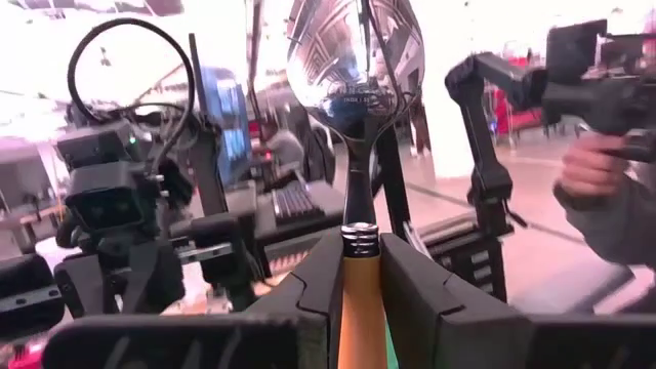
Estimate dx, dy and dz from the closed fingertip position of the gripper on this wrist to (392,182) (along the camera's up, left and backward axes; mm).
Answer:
(29, -117, -582)

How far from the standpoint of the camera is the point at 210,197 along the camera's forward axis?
2.059 ft

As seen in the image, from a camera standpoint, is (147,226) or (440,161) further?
(440,161)

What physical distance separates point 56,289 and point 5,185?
5.284m

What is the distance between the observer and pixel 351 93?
0.306 ft

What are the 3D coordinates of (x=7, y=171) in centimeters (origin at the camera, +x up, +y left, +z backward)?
(19.5, 394.0, -401.1)

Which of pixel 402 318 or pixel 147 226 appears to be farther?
pixel 147 226

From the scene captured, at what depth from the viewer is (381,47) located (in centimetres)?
9.2

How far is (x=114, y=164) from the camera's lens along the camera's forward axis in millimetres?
272

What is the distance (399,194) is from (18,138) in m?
5.225

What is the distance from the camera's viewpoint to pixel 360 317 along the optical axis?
0.305ft

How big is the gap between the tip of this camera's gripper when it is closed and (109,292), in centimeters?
23.7

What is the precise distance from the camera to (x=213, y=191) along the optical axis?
2.058 feet

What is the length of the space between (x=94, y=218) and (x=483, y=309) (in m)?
0.290

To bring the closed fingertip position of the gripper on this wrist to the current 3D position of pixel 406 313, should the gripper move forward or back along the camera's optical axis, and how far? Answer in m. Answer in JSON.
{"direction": "back", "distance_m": 0.033}

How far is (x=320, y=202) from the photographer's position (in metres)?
1.159

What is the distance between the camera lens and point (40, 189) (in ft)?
13.797

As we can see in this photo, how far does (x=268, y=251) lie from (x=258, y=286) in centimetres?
31.4

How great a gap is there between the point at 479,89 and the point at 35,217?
510.8cm

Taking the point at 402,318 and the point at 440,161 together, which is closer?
the point at 402,318

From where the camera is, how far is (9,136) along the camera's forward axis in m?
3.994

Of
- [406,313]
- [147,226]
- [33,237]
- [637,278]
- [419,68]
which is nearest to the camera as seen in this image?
[406,313]

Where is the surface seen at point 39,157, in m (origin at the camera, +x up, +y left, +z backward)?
(0.386, 3.711, -4.183)

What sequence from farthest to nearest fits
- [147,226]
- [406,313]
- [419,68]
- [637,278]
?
[637,278] → [147,226] → [419,68] → [406,313]

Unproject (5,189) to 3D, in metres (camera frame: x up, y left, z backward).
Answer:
(-0.018, 3.947, -3.993)

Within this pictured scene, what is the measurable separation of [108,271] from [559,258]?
8.932 ft

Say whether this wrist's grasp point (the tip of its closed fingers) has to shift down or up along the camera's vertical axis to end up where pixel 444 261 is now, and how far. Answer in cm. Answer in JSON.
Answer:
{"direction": "down", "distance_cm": 15.0}
